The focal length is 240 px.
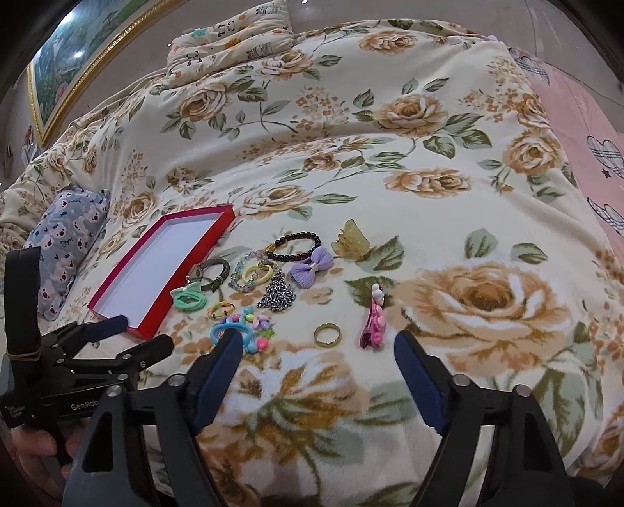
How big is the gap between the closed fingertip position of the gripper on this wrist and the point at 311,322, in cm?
8.9

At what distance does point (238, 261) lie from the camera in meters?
0.326

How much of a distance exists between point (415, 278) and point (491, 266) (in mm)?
91

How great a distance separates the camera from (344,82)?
48.8 centimetres

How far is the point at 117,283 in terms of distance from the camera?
1.167ft

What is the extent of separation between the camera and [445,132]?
1.477 ft

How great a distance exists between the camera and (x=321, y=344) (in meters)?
0.195

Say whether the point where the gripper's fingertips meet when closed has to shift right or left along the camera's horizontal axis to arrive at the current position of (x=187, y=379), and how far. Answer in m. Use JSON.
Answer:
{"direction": "left", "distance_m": 0.048}

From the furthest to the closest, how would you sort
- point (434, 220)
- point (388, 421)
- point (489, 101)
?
point (489, 101)
point (434, 220)
point (388, 421)

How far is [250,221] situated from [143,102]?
64.7 cm

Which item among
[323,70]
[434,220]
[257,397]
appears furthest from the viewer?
[323,70]

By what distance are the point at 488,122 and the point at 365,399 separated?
60.2 centimetres

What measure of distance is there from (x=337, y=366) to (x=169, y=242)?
0.426 meters

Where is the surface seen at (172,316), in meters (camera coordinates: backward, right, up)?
(-0.265, -0.186, -0.063)

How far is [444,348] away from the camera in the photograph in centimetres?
16.0

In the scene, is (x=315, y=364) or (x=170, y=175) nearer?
(x=315, y=364)

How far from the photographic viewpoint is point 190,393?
0.211 ft

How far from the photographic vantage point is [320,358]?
0.184 m

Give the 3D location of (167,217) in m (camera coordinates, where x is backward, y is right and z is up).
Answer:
(-0.481, -0.354, 0.118)

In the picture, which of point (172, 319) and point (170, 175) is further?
point (170, 175)

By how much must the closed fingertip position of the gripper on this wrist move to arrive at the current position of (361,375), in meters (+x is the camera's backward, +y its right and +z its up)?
(-0.036, 0.032, -0.045)

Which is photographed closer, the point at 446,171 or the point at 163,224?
the point at 446,171

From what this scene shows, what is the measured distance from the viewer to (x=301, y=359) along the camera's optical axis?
0.186 metres

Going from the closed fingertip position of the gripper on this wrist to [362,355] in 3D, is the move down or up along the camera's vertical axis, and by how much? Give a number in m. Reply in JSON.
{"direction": "down", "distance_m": 0.032}

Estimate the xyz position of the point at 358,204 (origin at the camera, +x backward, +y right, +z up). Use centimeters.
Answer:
(-35.3, 6.3, 9.6)

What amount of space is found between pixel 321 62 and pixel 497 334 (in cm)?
68.7

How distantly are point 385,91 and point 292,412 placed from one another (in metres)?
0.681
